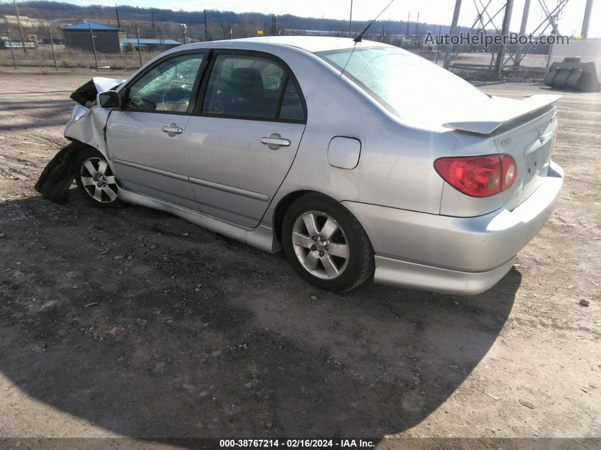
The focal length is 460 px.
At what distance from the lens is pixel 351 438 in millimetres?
2201

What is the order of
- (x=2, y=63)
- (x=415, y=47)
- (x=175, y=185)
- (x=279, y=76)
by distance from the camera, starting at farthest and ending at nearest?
(x=415, y=47) > (x=2, y=63) > (x=175, y=185) > (x=279, y=76)

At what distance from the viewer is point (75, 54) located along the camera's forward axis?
2530cm

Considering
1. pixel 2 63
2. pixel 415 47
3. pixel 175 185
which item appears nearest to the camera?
pixel 175 185

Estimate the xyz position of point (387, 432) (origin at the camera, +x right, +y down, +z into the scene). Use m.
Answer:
(0.43, 1.02, 2.24)

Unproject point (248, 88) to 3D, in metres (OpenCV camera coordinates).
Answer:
(-0.40, -1.04, 3.48)

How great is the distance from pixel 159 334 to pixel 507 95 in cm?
1606

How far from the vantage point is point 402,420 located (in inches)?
90.6

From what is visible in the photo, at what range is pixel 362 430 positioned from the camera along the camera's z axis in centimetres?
224

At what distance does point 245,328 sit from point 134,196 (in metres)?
2.21

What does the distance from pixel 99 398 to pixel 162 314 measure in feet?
2.59

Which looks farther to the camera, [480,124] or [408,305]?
[408,305]

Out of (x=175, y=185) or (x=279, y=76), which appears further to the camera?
(x=175, y=185)

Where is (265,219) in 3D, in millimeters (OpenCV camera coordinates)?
(-267, -39, 3492)

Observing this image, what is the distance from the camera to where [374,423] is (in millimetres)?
2279

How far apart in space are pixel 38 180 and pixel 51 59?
2507cm

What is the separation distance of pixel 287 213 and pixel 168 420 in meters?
1.59

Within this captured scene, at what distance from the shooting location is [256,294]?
339 centimetres

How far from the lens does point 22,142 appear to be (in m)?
7.29

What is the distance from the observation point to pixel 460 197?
2.56m

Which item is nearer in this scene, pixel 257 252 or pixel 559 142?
pixel 257 252

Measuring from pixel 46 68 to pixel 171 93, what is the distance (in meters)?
22.6

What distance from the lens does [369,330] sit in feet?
9.80
